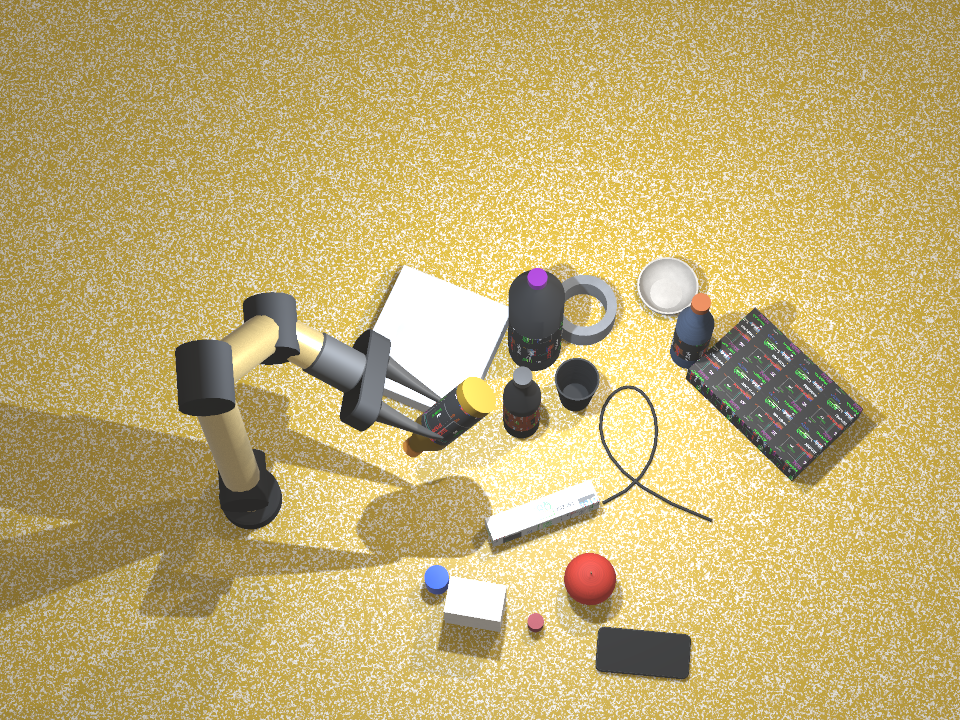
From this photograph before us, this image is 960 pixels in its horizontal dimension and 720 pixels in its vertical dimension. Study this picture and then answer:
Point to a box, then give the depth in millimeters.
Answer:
(542, 513), 3105 millimeters

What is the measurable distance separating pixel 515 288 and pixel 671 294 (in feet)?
1.22

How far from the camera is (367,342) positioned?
2832 millimetres

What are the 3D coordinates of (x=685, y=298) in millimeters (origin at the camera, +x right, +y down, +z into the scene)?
(344, -103, 3258)

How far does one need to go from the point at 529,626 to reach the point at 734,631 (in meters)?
0.33

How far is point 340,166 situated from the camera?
335.7 centimetres

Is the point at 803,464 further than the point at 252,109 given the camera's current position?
No

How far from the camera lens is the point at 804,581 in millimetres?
3107

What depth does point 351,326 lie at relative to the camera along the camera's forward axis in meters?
3.26

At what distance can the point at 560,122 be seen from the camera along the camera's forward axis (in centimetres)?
337.9

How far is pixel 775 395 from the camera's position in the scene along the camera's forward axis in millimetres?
3157

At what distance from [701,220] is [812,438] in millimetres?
437

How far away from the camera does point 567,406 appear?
10.442 feet

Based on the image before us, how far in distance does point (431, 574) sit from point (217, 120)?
0.90m

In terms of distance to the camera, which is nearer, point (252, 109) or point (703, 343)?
point (703, 343)

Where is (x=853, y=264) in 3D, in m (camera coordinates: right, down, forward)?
(0.630, -0.161, 3.285)

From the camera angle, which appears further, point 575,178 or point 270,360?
point 575,178

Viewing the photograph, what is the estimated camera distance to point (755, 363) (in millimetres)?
3176
